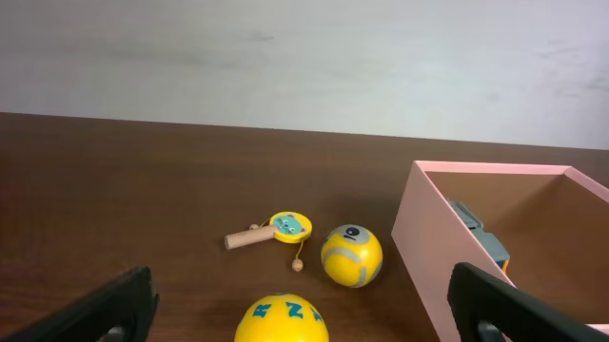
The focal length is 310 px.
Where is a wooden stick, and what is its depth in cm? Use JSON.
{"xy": [245, 237], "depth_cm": 32.8}
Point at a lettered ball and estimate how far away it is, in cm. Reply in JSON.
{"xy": [352, 252], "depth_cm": 27.3}
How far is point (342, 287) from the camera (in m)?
0.301
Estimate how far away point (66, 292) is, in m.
0.269
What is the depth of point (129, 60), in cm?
53.5
